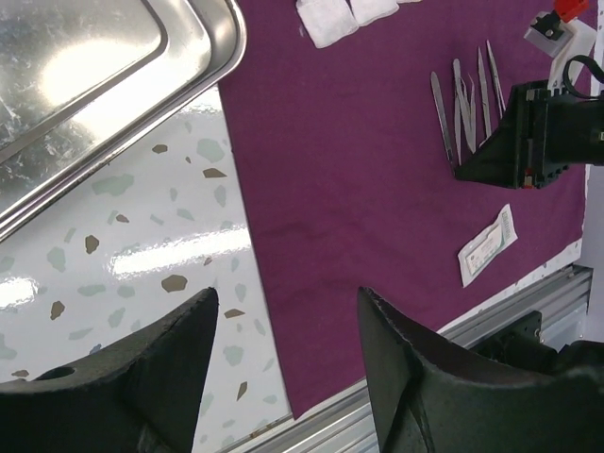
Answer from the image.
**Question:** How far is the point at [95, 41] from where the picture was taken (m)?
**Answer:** approx. 0.227 meters

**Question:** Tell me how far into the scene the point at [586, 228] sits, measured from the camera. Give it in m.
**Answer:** approx. 0.681 meters

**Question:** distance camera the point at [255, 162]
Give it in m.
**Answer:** approx. 0.298 meters

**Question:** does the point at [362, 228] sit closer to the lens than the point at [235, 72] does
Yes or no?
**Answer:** no

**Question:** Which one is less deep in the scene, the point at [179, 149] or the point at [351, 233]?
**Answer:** the point at [179, 149]

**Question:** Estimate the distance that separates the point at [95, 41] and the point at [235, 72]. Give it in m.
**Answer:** approx. 0.092 meters

